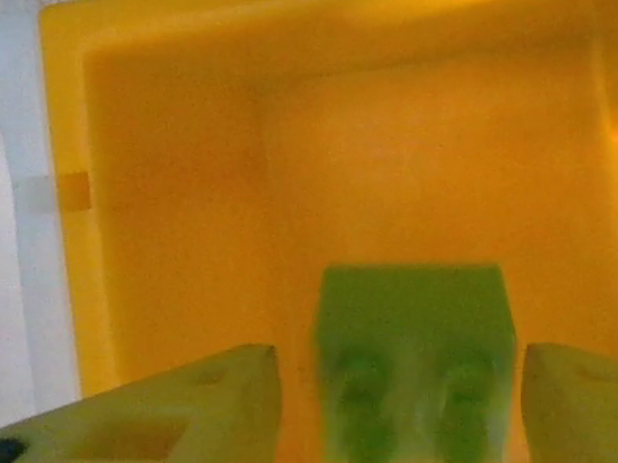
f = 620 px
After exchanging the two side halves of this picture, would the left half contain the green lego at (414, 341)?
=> yes
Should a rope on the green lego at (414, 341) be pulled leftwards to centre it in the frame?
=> yes
